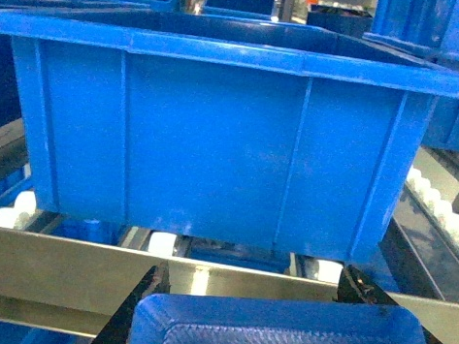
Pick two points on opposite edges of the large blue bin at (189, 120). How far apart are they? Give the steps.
Physical span ≈ 29.9 cm
Edge pixels: (18, 92), (412, 158)
Span in pixels = √((412 − 18)² + (158 − 92)²) = 399 px
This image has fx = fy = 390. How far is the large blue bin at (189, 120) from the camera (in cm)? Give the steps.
Depth = focal length × physical span / span in pixels = 390 × 29.9 / 399 = 29.2 cm
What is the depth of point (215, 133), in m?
0.298
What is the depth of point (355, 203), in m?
0.311
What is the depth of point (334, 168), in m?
0.299
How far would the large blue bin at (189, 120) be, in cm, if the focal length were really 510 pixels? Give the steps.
Depth = focal length × physical span / span in pixels = 510 × 29.9 / 399 = 38.2 cm
